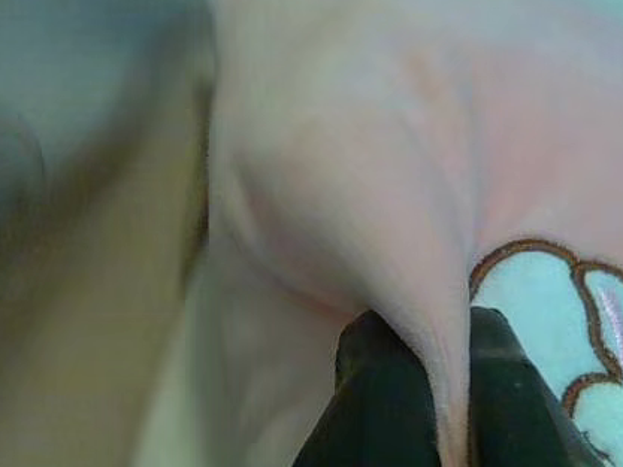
Measure how far point (537, 164) and point (383, 266) are from each other. I need it in inches. No need to be exact. Just the number.
3

Depth to point (537, 164), please. I need it in inches. No need to be exact. Just the number.
5

distance camera point (354, 217)
I need it in inches. No need to be exact. Just the number.
3

Compute the depth of point (302, 237) in camera coordinates. I need it in inches. No need to be exact. Just the number.
4

is the camera less than 8 inches away from point (529, 230)
True or false?
True

Quick check: how far is point (529, 230) from point (442, 318)? I need it in inches. No need to be exact. Just the number.
2

So how far away from us is point (383, 266) in this picture? I need it in inches. No need to be exact. Just the number.
3

